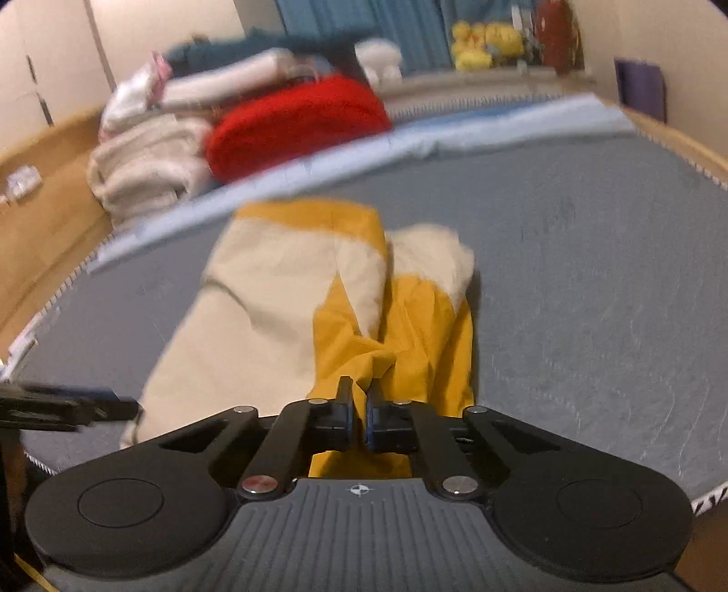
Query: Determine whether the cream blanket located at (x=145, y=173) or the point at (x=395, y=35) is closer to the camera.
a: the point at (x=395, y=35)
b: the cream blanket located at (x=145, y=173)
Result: b
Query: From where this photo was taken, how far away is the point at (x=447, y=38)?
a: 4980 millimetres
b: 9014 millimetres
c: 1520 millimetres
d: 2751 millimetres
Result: c
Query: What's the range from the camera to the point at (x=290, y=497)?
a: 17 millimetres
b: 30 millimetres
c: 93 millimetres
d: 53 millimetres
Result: d
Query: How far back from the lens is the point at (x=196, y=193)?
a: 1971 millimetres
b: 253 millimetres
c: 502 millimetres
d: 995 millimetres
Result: d
